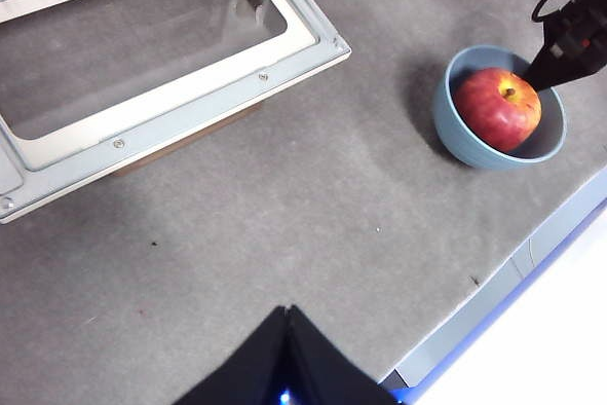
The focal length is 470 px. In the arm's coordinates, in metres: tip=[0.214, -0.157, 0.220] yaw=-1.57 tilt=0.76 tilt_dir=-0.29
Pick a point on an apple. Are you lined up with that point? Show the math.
Apple: pixel (496, 103)
Spot straight below the gripper: (208, 371)
Offset right in the image ≈ 0.228 m
Offset up in the image ≈ 0.219 m
Image right, in the arm's axes = (cos(yaw), sin(yaw)) = (cos(-1.57), sin(-1.57)) = (0.001, -1.000)
Image up, in the arm's axes = (-sin(yaw), cos(yaw)) = (1.000, 0.001)
Move = offset right × image right + offset up × image up = 0.228 × (0.001, -1.000) + 0.219 × (1.000, 0.001) = (0.219, -0.228) m
New position = tip + move = (0.214, -0.157) + (0.219, -0.228) = (0.433, -0.385) m
Distance to move = √(0.219² + (-0.228)²) = 0.316 m
Lined up (within 0.02 m)? 0.316 ≥ 0.02, so no
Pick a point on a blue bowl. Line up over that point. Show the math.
Blue bowl: pixel (459, 139)
Spot straight below the gripper: (208, 371)
Offset right in the image ≈ 0.201 m
Offset up in the image ≈ 0.191 m
Image right, in the arm's axes = (cos(yaw), sin(yaw)) = (cos(-1.57), sin(-1.57)) = (0.001, -1.000)
Image up, in the arm's axes = (-sin(yaw), cos(yaw)) = (1.000, 0.001)
Move = offset right × image right + offset up × image up = 0.201 × (0.001, -1.000) + 0.191 × (1.000, 0.001) = (0.191, -0.201) m
New position = tip + move = (0.214, -0.157) + (0.191, -0.201) = (0.405, -0.358) m
Distance to move = √(0.191² + (-0.201)²) = 0.277 m
Already lined up (within 0.02 m)? 0.277 ≥ 0.02, so no
